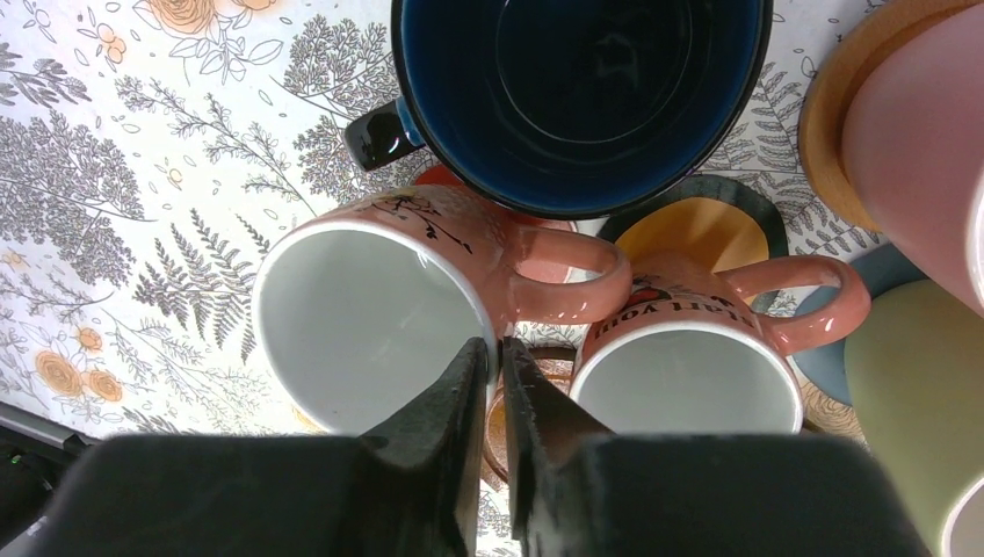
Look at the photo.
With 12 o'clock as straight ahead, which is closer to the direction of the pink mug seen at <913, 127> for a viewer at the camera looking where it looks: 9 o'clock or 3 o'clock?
3 o'clock

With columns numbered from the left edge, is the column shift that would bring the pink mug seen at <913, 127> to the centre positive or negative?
negative

